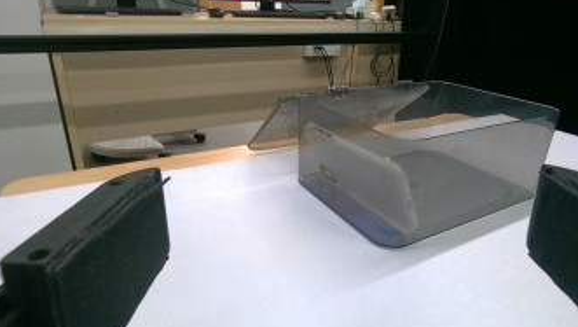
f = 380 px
The image puts pixel x=390, y=51 at a depth of 179 centimeters.
Between pixel x=419, y=149 and pixel x=37, y=222, the one that lies farther from the camera is pixel x=37, y=222.
Looking through the camera, pixel x=16, y=126 is about 124 centimeters away.
